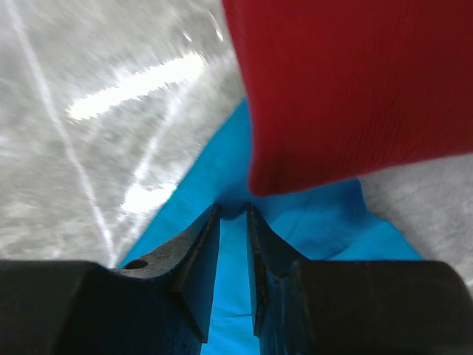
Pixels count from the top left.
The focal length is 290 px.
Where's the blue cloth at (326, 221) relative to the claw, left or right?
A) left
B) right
B) right
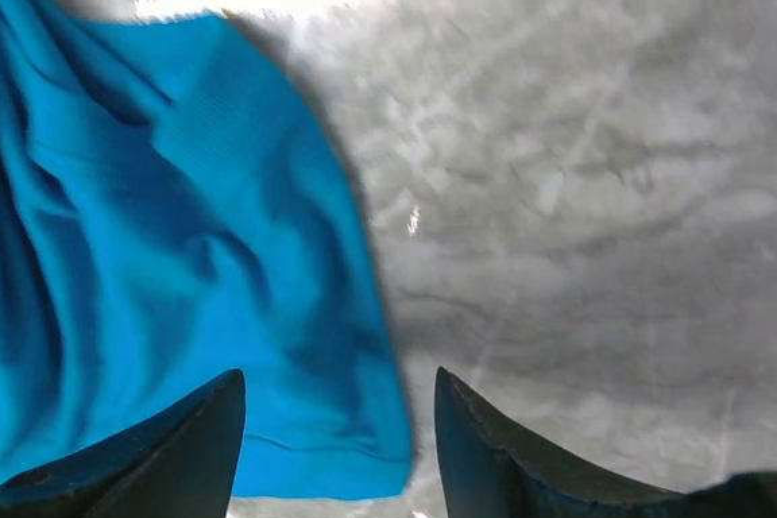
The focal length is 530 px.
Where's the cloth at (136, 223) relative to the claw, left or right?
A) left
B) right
A) left
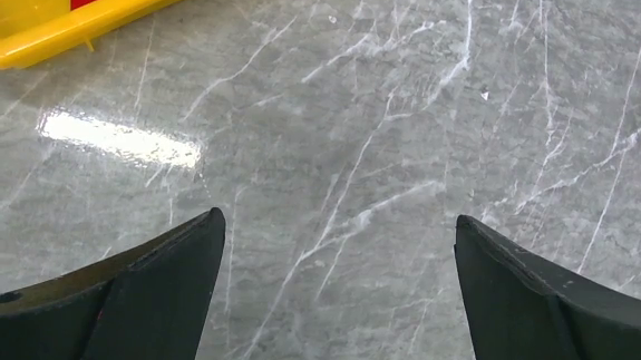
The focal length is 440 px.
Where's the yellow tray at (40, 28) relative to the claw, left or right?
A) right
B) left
B) left
